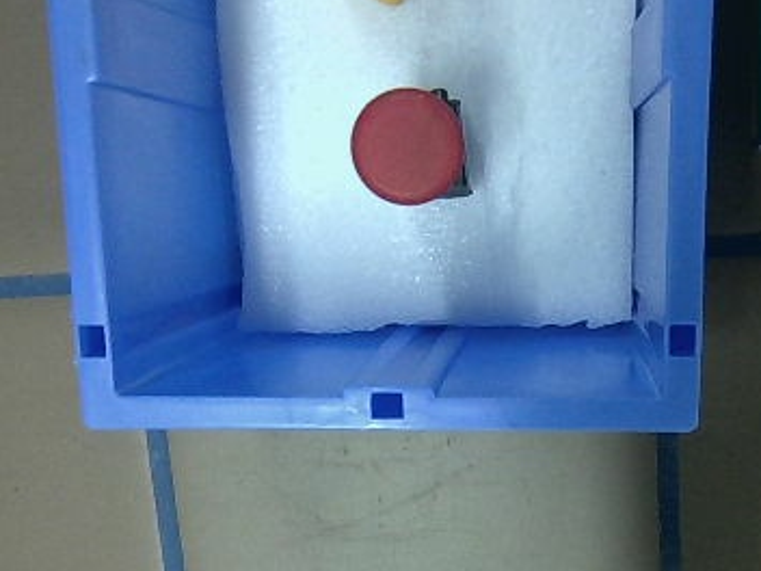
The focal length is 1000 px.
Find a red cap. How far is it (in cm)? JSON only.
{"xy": [409, 133], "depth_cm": 33.4}
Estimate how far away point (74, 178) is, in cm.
31.3
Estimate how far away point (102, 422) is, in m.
0.326
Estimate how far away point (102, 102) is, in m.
0.317
